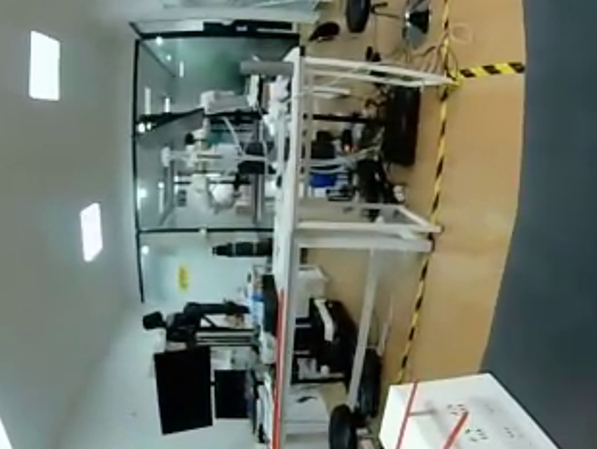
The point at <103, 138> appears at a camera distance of 458cm.
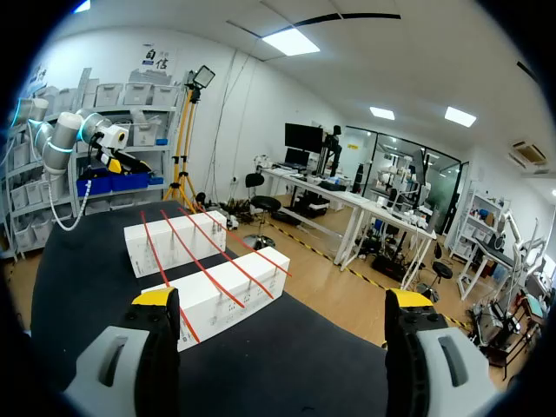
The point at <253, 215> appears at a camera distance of 280cm.
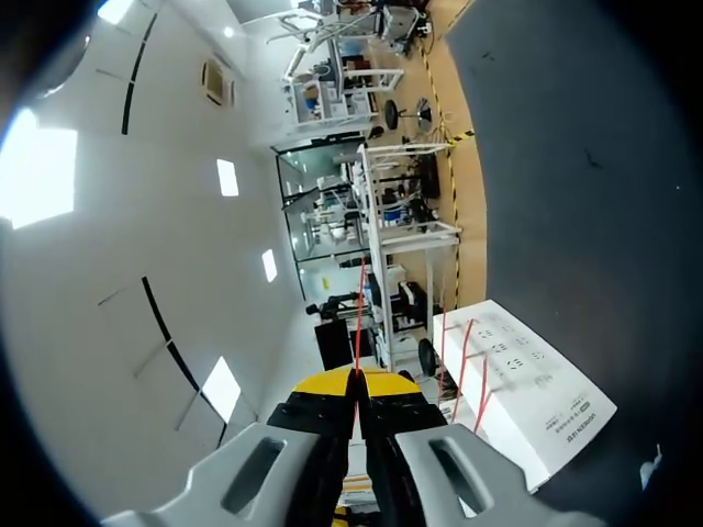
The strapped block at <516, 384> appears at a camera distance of 17cm.
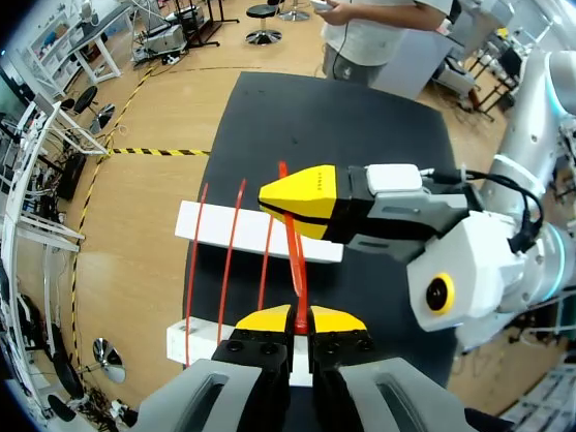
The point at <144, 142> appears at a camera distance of 138cm.
